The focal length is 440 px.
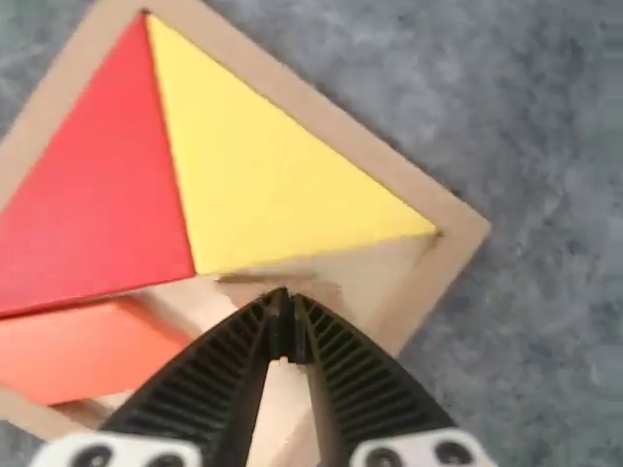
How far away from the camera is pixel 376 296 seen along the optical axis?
127mm

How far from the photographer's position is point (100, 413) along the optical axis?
127 millimetres

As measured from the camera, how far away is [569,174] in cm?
13.5

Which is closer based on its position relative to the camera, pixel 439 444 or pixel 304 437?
pixel 439 444

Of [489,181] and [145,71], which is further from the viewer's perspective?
[489,181]

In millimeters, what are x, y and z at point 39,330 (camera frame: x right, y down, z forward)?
(-76, 26, 118)

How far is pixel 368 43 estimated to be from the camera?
123mm

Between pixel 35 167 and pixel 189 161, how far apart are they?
37mm

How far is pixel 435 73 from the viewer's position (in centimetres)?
12.6

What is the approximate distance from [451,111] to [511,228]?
0.133 feet

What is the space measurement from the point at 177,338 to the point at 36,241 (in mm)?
44

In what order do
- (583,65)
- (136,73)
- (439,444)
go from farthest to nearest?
(583,65)
(136,73)
(439,444)

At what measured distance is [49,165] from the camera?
0.11 meters

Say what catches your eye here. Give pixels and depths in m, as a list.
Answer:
- yellow triangle (264, 186): 0.116 m
- red triangle (93, 204): 0.112 m

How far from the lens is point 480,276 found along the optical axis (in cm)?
13.8

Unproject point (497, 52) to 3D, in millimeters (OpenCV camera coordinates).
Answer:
(51, -53, 127)

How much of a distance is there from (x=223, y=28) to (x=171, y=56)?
0.048 feet

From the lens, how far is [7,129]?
0.380 feet
